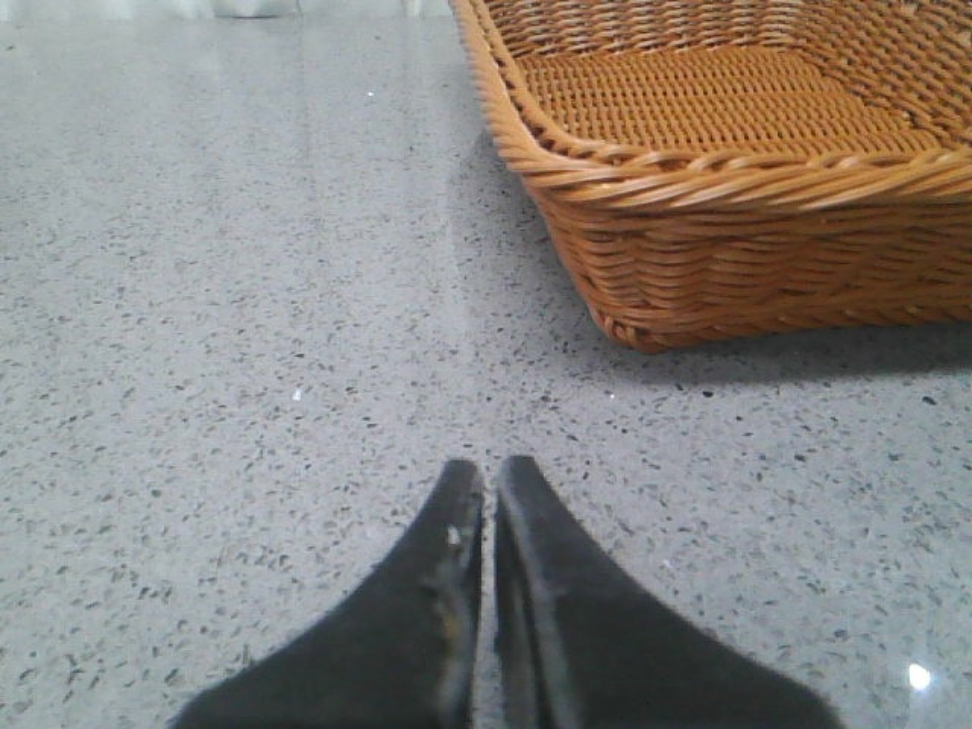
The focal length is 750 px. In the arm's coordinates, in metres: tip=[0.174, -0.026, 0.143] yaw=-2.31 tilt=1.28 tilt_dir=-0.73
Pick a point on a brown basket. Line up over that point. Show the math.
Brown basket: pixel (744, 167)
Going straight down, the gripper lands at: (477, 684)
Error right in the picture ~ 0.057 m
Error up in the picture ~ 0.084 m
Picture right, in the arm's axes = (cos(yaw), sin(yaw)) = (cos(-2.31), sin(-2.31)) = (-0.674, -0.739)
Picture up, in the arm's axes = (-sin(yaw), cos(yaw)) = (0.739, -0.674)
Move = error right * picture right + error up * picture up = 0.057 * (-0.674, -0.739) + 0.084 * (0.739, -0.674) = (0.024, -0.099) m
Target = tip + move = (0.174, -0.026) + (0.024, -0.099) = (0.198, -0.125) m
Length of the move = sqrt(0.024**2 + (-0.099)**2) = 0.102 m
Lined up before the move (within 0.02 m)? 0.102 >= 0.02, so no
